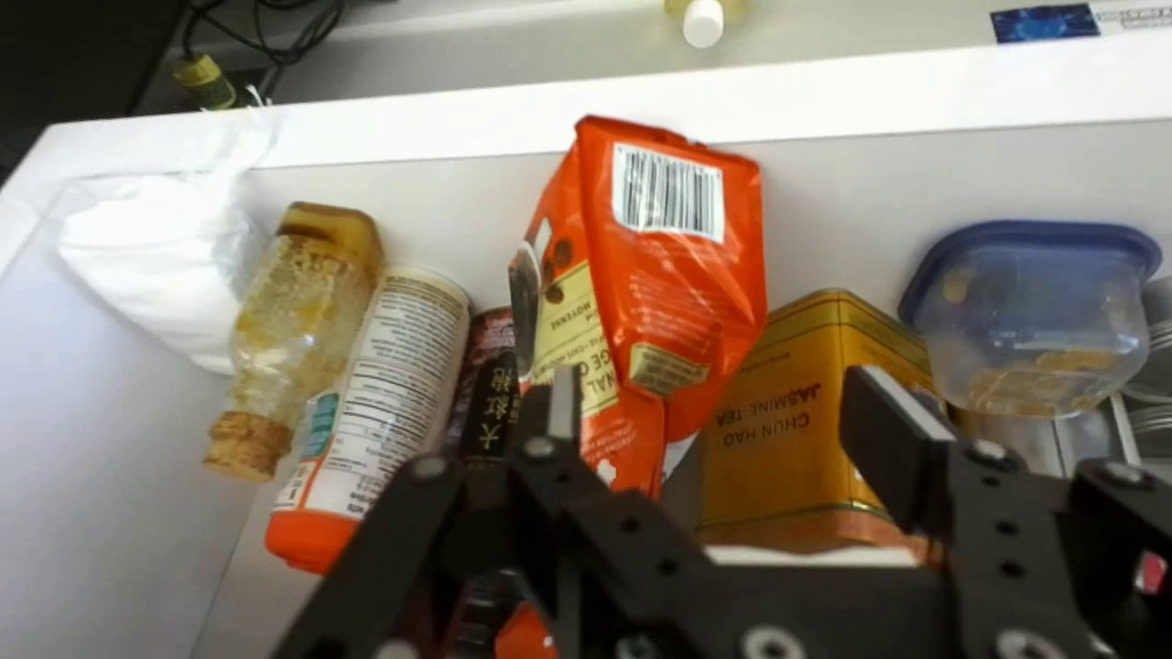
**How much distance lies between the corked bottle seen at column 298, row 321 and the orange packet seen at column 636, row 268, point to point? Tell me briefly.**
Around 15.1 cm.

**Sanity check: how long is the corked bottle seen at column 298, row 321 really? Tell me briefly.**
12.1 cm end to end.

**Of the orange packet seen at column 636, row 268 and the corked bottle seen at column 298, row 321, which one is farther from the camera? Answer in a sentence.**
The corked bottle, it's more distant.

